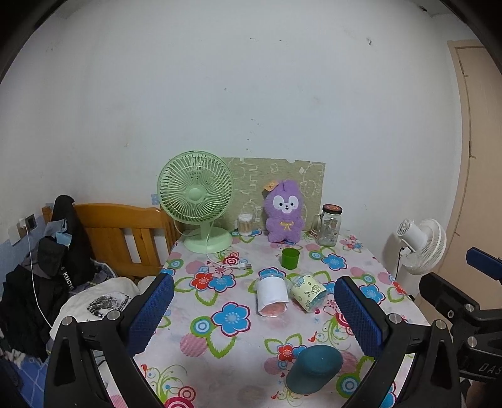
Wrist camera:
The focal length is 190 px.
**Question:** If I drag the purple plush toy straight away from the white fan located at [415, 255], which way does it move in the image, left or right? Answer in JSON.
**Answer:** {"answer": "left"}

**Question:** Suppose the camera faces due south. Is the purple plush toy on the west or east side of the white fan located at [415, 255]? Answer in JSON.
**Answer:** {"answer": "east"}

